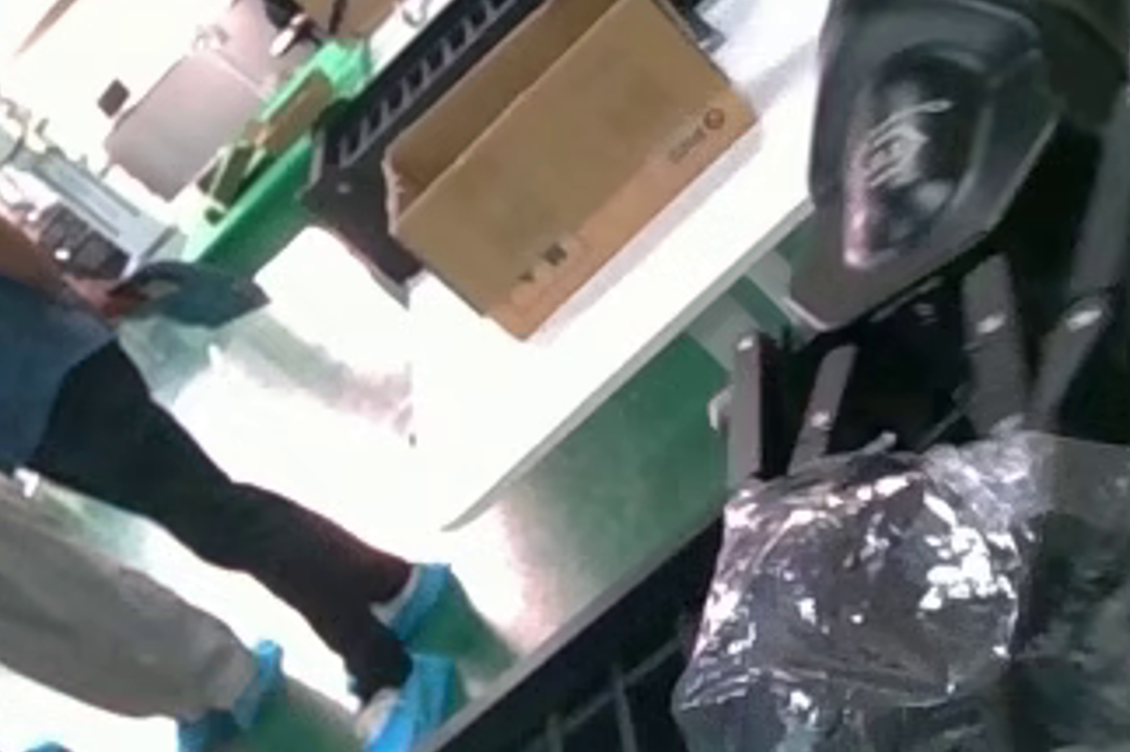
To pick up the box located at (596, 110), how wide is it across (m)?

Around 0.295 m across.

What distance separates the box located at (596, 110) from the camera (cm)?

I'd say 116.8 cm.

